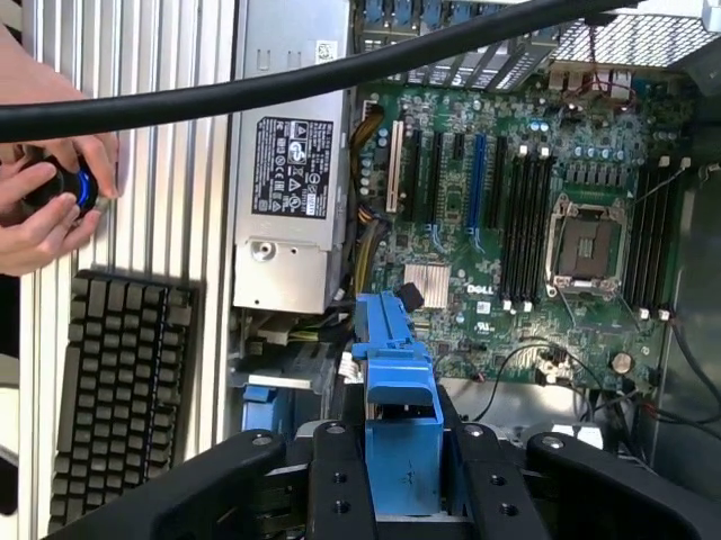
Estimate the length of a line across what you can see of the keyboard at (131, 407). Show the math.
True span: about 12.1 cm
Endpoints: (62, 400), (181, 412)
Apparent span = sqrt((181 - 62)^2 + (412 - 400)^2) = 120 px
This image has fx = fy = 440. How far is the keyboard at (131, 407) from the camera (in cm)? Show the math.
Distance = focal length * true span / apparent span = 440 * 12.1 / 120 = 44.4 cm
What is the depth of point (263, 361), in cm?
35.8
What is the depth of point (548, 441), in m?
0.103
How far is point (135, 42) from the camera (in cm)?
45.4
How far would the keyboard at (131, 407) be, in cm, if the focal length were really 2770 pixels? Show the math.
Distance = focal length * true span / apparent span = 2770 * 12.1 / 120 = 279.3 cm
